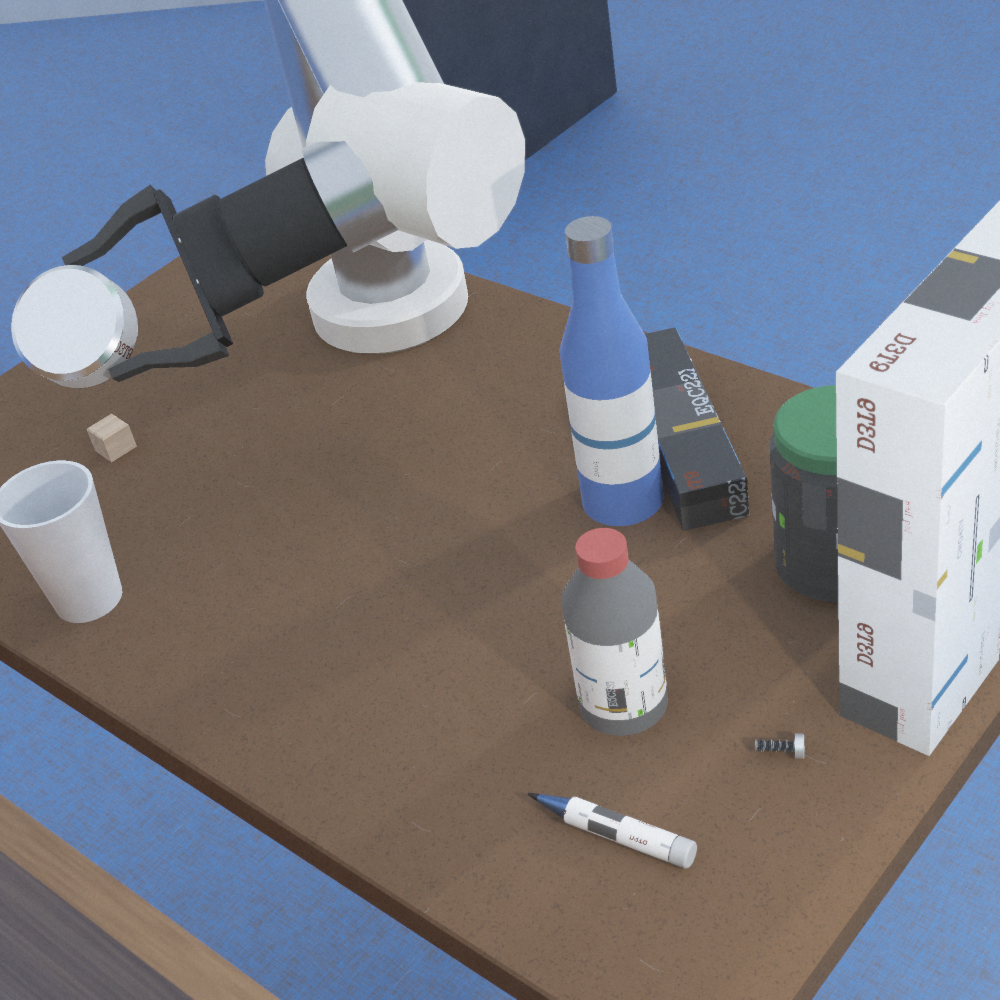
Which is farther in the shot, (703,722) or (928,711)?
(703,722)

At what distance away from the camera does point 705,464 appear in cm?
111.8

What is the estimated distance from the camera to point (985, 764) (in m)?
1.81

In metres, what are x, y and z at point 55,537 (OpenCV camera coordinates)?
(-0.305, 0.026, 1.080)

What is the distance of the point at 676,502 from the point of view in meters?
1.12

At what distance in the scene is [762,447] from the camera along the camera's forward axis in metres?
1.18

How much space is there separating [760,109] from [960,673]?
2.30 metres

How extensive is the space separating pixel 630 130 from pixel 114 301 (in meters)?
2.10

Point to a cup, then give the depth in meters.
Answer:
(63,541), 1.085 meters

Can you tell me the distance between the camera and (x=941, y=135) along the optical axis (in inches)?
113.33

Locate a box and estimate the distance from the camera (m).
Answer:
[692, 440], 1.140 m

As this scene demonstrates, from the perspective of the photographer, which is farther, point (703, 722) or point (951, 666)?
point (703, 722)

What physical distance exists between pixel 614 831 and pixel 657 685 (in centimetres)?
10.2

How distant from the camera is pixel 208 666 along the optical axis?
3.578 feet

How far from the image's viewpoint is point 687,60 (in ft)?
10.68

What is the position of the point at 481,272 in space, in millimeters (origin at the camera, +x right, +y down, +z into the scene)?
(-32, -399, 2758)

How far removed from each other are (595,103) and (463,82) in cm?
41.7

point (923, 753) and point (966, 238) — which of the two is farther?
point (923, 753)

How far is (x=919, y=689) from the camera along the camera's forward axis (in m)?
0.91
